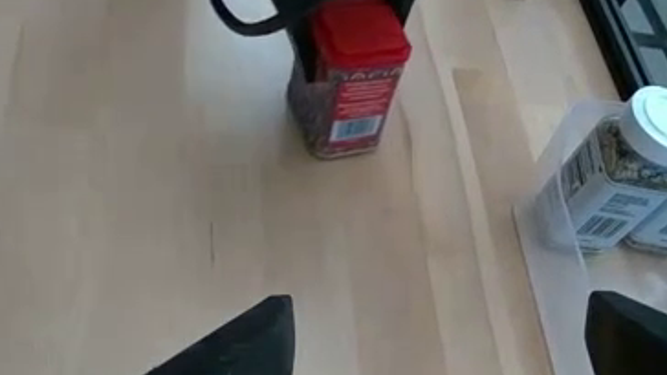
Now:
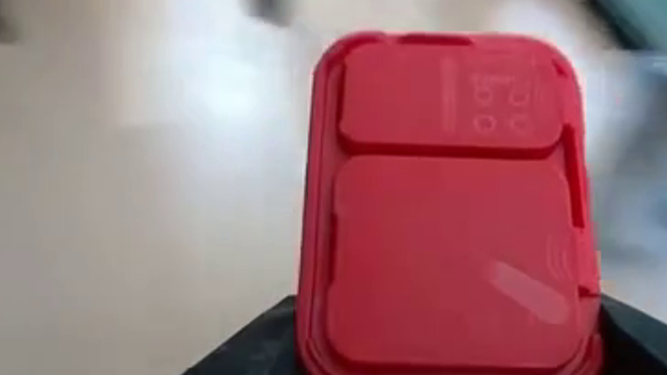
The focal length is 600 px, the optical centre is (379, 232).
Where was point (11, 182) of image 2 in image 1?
[101, 141]
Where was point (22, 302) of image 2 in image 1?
[109, 236]
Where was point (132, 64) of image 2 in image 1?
[194, 46]
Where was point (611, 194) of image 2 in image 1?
[555, 204]
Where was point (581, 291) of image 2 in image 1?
moved
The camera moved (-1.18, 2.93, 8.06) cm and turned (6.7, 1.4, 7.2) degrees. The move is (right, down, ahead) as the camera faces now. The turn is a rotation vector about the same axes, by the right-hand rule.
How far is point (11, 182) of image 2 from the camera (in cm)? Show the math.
Same point in image 1: (101, 141)
Lens distortion: small
Without the rotation = (101, 141) rotated by (-6.7, -1.4, -7.2) degrees = (80, 247)
Disparity in x = 80 - 11 = 69 px
Pixels from centre = 80 - 379 = -299 px
Depth = (focal length * move right - pixels from centre * move ahead) / disparity = (600 * (-1.18) - (-299) * 8.06) / 69 = (-708 - (-2409.94)) / 69 = 1701.94 / 69 = 24.7 cm
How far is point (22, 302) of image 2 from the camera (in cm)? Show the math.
Same point in image 1: (109, 236)
Lens distortion: small
Without the rotation = (109, 236) rotated by (-6.7, -1.4, -7.2) degrees = (95, 342)
Disparity in x = 95 - 22 = 73 px
Pixels from centre = 95 - 379 = -284 px
Depth = (focal length * move right - pixels from centre * move ahead) / disparity = (600 * (-1.18) - (-284) * 8.06) / 73 = (-708 - (-2289.04)) / 73 = 1581.04 / 73 = 21.7 cm
